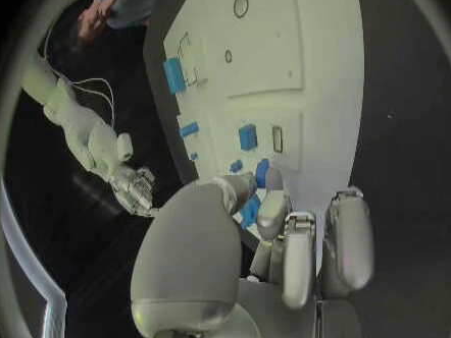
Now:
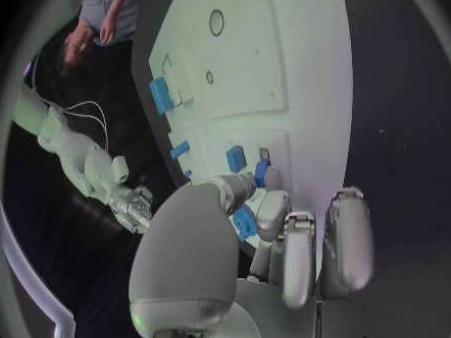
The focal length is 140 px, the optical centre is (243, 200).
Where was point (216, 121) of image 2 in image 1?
[230, 100]
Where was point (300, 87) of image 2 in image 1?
[316, 70]
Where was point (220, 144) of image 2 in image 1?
[232, 123]
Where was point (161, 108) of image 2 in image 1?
[173, 87]
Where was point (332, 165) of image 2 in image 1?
[342, 147]
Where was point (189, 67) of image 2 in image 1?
[207, 47]
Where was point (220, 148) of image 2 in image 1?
[232, 127]
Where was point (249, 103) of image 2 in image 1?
[266, 82]
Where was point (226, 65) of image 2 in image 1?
[245, 45]
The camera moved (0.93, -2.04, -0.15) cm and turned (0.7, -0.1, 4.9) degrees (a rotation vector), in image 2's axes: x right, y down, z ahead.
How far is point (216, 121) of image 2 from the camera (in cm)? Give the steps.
Match in image 1: (230, 100)
Lens distortion: too large to triangulate
Depth by eye ≈ 17.5 cm
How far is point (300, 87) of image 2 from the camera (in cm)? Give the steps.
Match in image 1: (316, 70)
Lens distortion: too large to triangulate
Depth by eye ≈ 9.2 cm
